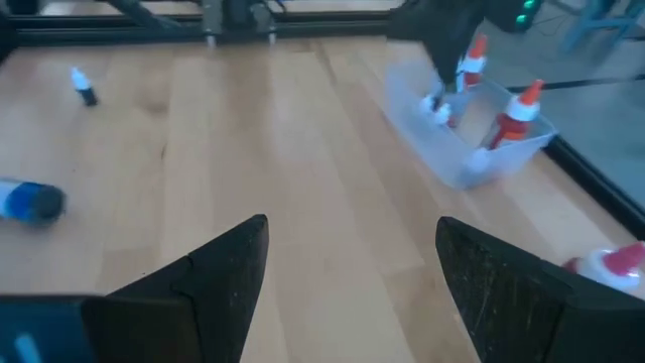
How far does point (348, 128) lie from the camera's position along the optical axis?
0.439 metres

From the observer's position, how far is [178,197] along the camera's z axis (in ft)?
1.102

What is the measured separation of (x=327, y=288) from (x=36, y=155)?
0.351 metres

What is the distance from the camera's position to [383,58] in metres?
0.588

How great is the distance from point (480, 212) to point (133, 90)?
1.577 feet

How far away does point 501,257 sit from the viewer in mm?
76

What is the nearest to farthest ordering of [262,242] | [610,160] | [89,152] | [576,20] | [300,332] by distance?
[262,242], [300,332], [89,152], [610,160], [576,20]

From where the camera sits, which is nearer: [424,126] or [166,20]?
[424,126]

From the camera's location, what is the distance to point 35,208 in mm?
284

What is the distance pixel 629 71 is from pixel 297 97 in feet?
11.505

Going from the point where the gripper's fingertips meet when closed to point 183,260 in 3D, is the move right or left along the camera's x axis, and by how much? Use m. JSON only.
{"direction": "left", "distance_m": 0.041}

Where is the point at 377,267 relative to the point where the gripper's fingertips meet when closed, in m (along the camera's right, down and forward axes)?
(0.041, 0.063, 0.191)

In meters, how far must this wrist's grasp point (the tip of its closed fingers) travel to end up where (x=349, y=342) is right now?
0.181

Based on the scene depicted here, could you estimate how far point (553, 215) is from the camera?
363mm

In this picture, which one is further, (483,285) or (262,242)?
(262,242)

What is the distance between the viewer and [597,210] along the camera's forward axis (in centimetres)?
37.4

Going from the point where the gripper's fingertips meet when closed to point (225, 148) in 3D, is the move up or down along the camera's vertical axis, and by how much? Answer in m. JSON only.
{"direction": "up", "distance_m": 0.055}

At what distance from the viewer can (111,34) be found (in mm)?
537

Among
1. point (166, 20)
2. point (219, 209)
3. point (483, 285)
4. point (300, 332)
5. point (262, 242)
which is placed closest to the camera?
point (483, 285)

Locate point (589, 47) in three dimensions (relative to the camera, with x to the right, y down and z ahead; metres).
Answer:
(2.463, -1.210, 2.980)

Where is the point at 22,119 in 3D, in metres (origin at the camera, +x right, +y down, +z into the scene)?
(-0.367, -0.073, 0.397)

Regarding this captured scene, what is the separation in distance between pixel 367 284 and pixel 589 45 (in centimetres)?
388.2

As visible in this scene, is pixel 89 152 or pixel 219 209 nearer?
pixel 219 209

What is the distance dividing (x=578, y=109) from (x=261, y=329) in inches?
108.50

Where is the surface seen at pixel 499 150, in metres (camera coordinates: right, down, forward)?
(0.186, -0.030, 0.341)

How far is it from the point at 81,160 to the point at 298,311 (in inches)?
11.60

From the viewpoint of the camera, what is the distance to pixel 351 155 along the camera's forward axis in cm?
40.3
